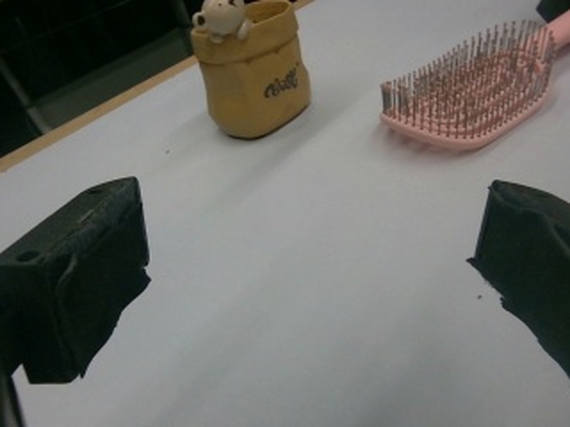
distance from the surface at (162, 239) to the surface at (487, 80) - 231 mm
est. distance the surface at (241, 73) to the surface at (348, 136) - 86 mm
the surface at (540, 274) → the surface at (20, 184) length - 386 mm
the surface at (367, 217) range from camera - 209 mm
the surface at (162, 239) depth - 234 mm
the surface at (540, 274) depth (from camera) - 75 mm
